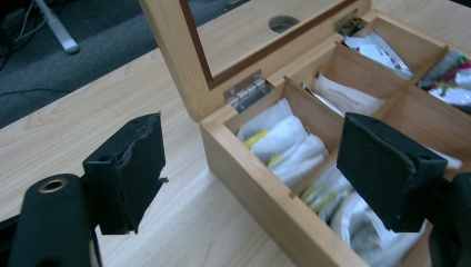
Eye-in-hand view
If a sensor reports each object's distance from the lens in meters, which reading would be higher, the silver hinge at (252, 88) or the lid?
the lid
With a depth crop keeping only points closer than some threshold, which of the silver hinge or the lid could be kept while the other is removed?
the silver hinge
